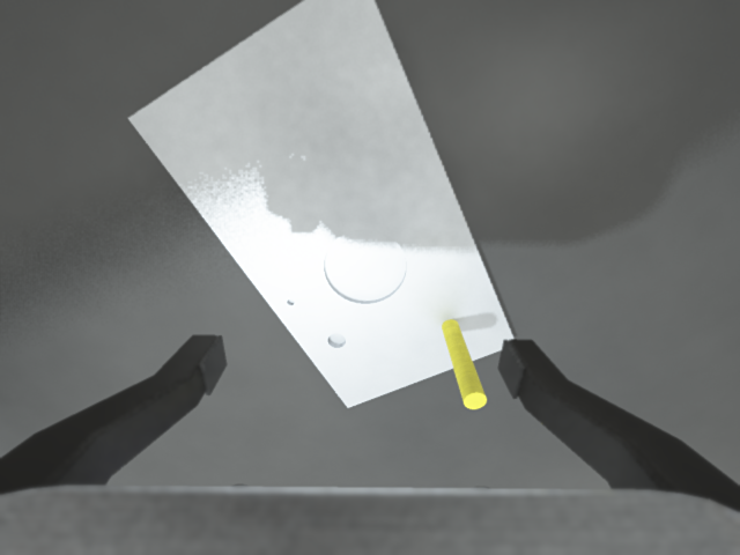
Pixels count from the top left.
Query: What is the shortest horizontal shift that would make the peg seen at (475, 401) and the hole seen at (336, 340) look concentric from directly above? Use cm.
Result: 6.6 cm
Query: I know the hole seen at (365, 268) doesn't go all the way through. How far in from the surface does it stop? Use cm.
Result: 0.3 cm
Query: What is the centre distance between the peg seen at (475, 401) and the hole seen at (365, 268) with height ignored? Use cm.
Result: 6.1 cm
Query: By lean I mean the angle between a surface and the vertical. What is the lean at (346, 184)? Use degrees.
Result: 90 degrees
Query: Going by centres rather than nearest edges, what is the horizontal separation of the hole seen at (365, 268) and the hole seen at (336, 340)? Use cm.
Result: 5.0 cm
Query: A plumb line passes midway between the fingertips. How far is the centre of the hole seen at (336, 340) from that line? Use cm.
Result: 6.0 cm
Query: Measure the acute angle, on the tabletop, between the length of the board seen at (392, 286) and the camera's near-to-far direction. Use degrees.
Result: 27 degrees
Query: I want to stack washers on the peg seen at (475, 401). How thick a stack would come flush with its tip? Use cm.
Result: 5.6 cm
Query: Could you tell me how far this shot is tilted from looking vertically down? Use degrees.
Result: 28 degrees
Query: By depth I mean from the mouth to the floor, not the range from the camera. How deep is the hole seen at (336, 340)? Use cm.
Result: 0.4 cm
